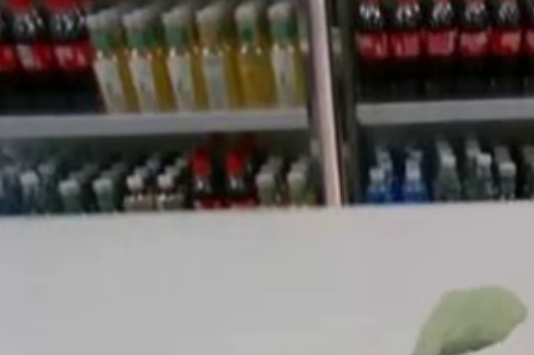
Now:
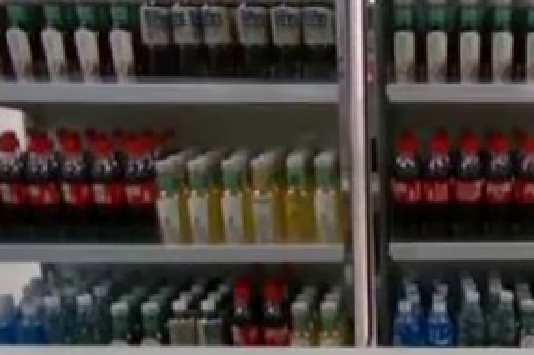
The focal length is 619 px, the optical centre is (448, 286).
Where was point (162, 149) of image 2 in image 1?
[92, 3]
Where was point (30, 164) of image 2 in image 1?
out of view
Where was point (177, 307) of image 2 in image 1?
[132, 184]
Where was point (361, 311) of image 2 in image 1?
[331, 180]
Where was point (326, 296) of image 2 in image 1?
[292, 166]
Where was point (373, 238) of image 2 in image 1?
[338, 100]
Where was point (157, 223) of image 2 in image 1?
[97, 90]
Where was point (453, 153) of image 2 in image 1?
[422, 0]
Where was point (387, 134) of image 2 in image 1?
out of view
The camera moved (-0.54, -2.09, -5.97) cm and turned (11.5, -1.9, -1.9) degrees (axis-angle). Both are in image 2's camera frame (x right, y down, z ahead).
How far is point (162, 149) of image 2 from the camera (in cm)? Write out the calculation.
Same point in image 1: (92, 3)
Lens distortion: small
With the camera's turn undone = (92, 3) rotated by (-11.5, 1.9, 1.9) degrees = (148, 136)
Shift in x = 148 - 162 = -14 px
Pixels from centre = 148 - 448 = -300 px
Depth = (focal length * move right - pixels from centre * move ahead) / shift = (619 * (-0.54) - (-300) * (-5.97)) / (-14) = (-334.26 - 1791) / (-14) = -2125.26 / (-14) = 151.8 cm
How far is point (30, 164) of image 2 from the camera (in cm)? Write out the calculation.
Same point in image 1: out of view, so can't triangulate
Depth by eye ~ 137.9 cm
